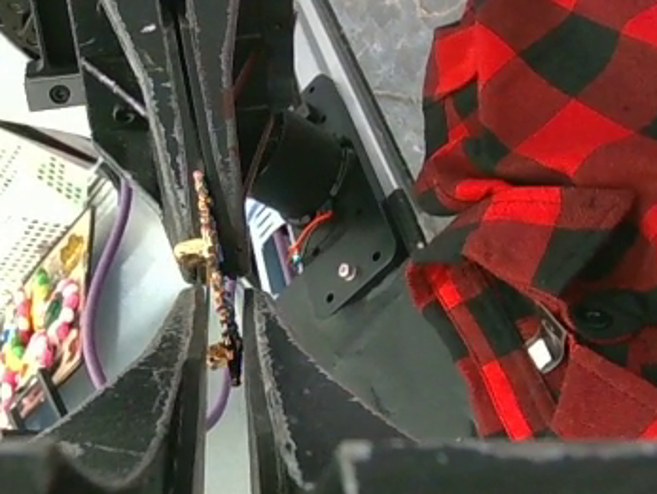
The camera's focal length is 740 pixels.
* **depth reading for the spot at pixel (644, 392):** 10.7 in.
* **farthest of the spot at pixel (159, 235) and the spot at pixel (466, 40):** The spot at pixel (159, 235).
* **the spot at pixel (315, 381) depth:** 3.8 in.
